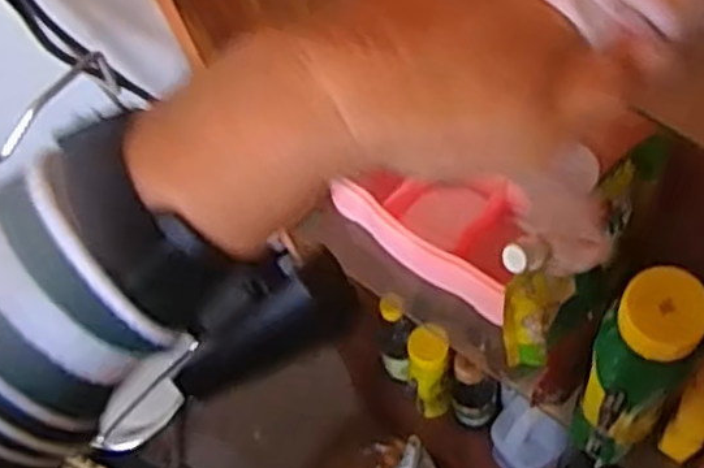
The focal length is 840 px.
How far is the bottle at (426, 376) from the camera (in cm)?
114.5
